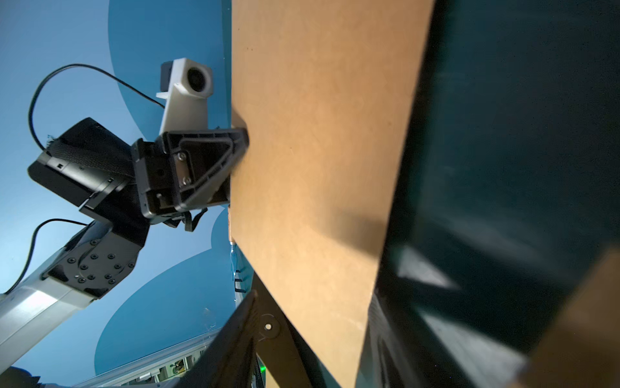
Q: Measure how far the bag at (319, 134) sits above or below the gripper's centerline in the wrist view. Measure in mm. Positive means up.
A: 60
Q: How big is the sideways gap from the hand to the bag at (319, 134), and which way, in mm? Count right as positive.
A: 3
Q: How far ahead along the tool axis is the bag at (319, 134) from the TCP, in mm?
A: 40
